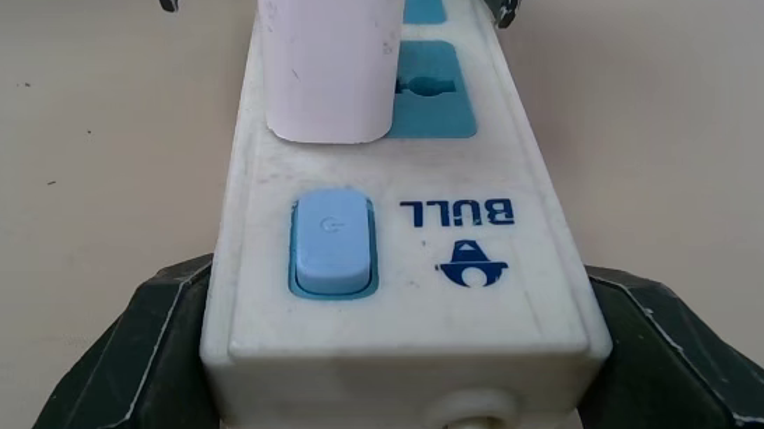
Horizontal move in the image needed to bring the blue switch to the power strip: right.
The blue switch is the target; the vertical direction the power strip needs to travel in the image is up.
